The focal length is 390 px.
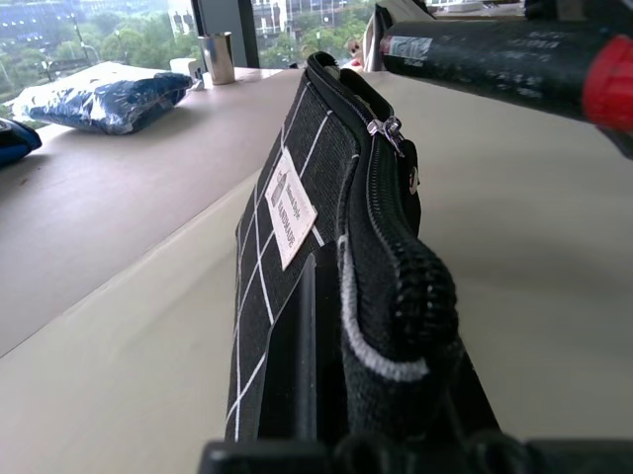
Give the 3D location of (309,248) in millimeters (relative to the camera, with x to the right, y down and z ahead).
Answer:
(-2, 3, 114)

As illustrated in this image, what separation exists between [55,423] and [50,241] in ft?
0.468

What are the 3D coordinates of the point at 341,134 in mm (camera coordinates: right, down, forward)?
(8, -31, 113)

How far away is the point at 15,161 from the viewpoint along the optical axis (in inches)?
13.81

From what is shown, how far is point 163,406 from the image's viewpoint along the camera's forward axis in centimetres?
14.7

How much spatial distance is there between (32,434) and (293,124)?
5.97 inches

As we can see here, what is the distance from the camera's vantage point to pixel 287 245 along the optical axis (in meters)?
0.129

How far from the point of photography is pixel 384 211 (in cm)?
7.3

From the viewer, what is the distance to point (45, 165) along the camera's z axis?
369 mm

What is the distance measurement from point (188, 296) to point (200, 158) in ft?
0.626

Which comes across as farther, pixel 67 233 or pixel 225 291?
pixel 67 233

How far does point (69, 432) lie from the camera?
5.51 inches

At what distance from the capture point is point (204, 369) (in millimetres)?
160

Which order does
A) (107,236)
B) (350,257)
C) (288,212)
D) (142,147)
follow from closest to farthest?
(350,257), (288,212), (107,236), (142,147)

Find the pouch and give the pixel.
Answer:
(288, 257)

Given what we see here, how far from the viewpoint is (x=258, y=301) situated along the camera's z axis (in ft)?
0.441

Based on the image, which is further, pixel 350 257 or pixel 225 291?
pixel 225 291

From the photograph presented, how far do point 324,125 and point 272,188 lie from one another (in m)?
0.042
